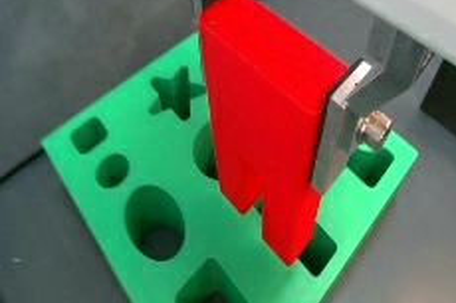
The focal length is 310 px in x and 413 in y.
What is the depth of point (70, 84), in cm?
32.2
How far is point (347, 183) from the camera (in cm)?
24.7
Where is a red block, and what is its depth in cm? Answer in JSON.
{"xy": [268, 86], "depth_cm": 11.8}
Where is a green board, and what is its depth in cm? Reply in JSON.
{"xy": [137, 167], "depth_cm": 24.9}
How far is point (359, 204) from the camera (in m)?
0.238
